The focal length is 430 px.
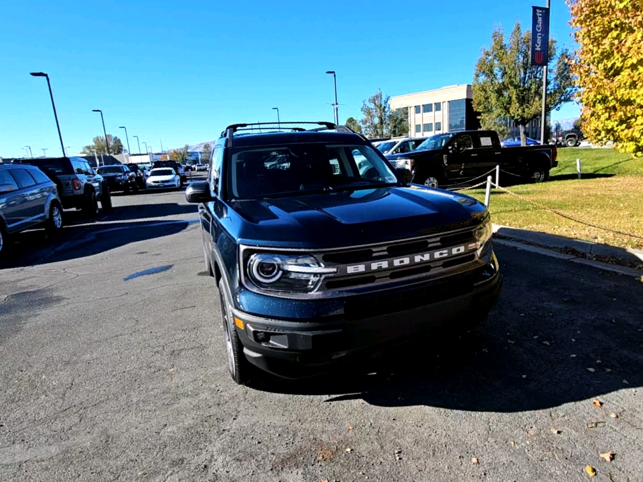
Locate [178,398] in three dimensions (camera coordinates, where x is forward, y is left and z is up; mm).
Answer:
(3096, 986, -1098)

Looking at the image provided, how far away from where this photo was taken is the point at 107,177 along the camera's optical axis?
75.0ft

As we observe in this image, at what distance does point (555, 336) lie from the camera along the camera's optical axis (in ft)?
11.5

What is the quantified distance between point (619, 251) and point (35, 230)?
44.1 feet

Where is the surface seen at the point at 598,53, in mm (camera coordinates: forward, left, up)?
(8352, -5654, 3839)

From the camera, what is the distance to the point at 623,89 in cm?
620

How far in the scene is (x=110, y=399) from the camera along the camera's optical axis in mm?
3160

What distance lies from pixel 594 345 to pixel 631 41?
4.47 metres

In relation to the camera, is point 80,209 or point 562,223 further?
point 80,209

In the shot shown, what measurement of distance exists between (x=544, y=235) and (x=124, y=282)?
633 cm

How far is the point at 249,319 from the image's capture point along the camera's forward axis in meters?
2.52

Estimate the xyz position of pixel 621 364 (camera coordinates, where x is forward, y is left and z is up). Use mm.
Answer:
(3009, -2215, -914)

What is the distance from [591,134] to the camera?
1172 centimetres

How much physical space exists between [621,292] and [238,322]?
4140 mm

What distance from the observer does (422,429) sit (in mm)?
2549

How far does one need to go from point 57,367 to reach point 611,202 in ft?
34.3

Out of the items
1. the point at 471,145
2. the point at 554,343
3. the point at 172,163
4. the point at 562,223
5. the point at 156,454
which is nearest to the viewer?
the point at 156,454

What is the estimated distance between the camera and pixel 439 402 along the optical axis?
2779 mm

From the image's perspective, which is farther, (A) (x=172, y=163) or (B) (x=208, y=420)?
(A) (x=172, y=163)

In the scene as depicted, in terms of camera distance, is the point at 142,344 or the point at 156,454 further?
the point at 142,344

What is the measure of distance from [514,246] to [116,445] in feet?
19.4

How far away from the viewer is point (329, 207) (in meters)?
2.95

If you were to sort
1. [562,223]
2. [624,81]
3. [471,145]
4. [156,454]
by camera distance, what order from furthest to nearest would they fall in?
1. [471,145]
2. [562,223]
3. [624,81]
4. [156,454]
